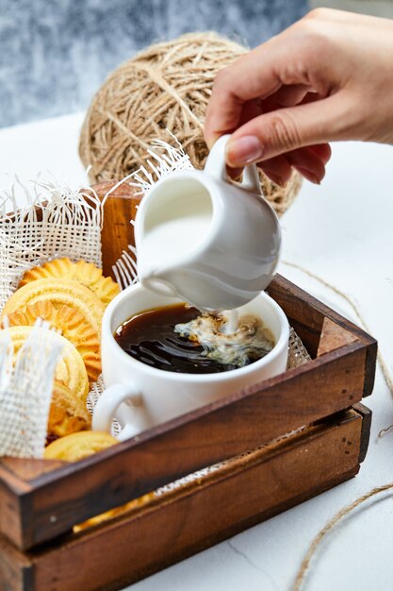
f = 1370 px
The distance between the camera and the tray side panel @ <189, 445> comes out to 534 millimeters.
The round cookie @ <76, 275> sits 670 millimeters from the camera.
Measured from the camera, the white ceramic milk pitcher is 545 millimeters away.
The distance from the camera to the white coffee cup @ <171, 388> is 561 millimeters.
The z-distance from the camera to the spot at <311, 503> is 598 millimeters.
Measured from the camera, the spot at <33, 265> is 678 millimeters away.
